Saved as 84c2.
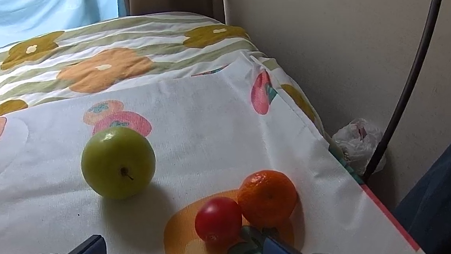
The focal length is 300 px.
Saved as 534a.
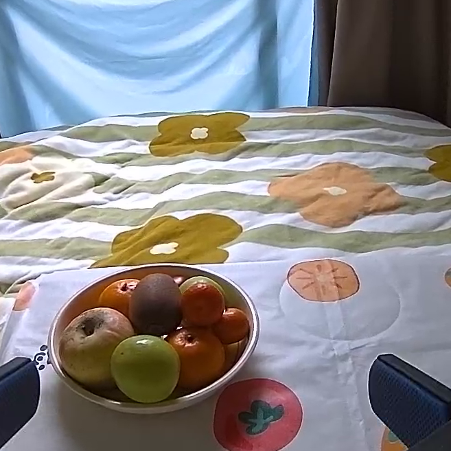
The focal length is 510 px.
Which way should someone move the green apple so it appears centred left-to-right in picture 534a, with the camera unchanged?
right
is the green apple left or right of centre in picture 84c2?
left
